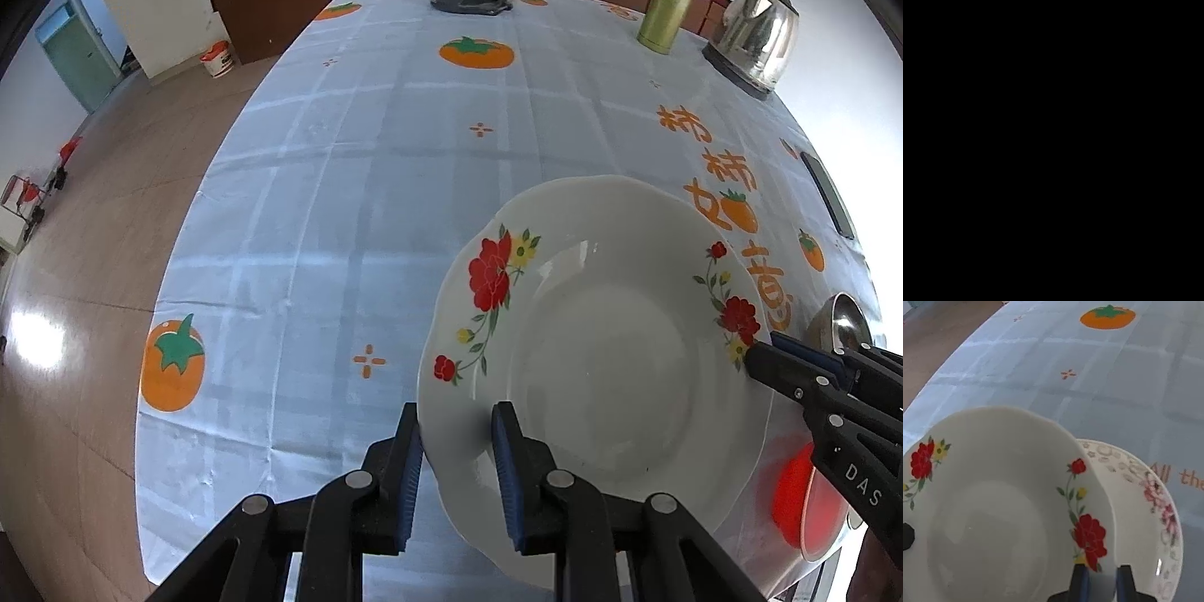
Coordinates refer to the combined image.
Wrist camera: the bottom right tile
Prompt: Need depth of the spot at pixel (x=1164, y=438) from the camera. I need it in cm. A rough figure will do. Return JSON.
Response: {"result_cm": 24}

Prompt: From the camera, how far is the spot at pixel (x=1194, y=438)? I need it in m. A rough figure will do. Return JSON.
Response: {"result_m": 0.23}

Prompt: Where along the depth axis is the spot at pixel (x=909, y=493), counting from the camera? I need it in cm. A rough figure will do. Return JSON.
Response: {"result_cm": 18}

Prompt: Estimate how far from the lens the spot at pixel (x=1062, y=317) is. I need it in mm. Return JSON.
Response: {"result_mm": 435}

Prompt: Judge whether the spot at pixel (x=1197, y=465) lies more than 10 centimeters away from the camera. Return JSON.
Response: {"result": true}

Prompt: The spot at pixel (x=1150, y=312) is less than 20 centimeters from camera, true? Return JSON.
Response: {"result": false}

